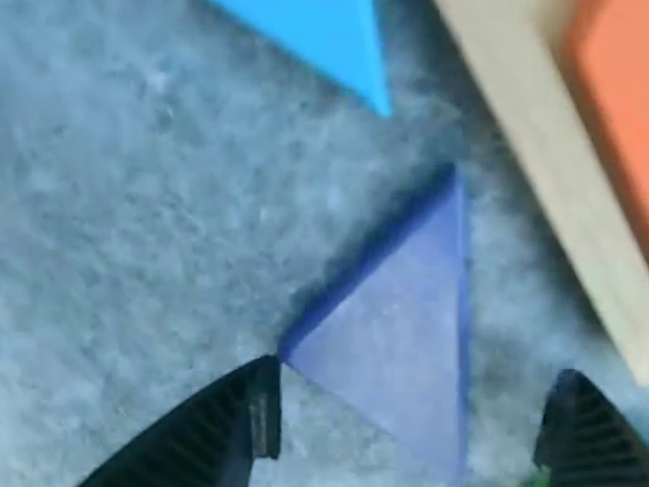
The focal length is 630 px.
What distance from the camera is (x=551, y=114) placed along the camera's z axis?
88mm

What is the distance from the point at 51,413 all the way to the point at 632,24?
0.426 feet

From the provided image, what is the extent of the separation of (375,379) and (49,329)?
6.5cm

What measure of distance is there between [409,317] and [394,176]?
0.024 metres

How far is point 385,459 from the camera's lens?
0.135 meters

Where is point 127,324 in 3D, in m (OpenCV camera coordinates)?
(-0.038, 0.016, 0.123)

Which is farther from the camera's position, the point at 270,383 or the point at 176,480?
the point at 270,383

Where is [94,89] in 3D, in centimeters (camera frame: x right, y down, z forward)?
(-3.6, -2.4, 9.9)

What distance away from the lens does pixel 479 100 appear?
9.6 cm

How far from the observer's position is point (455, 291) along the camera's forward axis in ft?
0.343

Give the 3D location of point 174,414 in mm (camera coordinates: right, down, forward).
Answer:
(-24, 27, 99)

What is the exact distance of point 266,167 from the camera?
104 mm

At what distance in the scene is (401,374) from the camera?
11.4 cm

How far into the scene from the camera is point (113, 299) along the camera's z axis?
12.0 cm

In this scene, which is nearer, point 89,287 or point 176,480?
point 176,480

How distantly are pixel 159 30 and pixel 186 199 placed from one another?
2.8 cm

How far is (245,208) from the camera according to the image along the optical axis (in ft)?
0.354

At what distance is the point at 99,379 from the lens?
0.429 ft

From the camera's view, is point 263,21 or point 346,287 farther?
point 346,287

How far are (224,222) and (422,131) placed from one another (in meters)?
0.037

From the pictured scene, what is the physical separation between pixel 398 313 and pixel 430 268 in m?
0.010
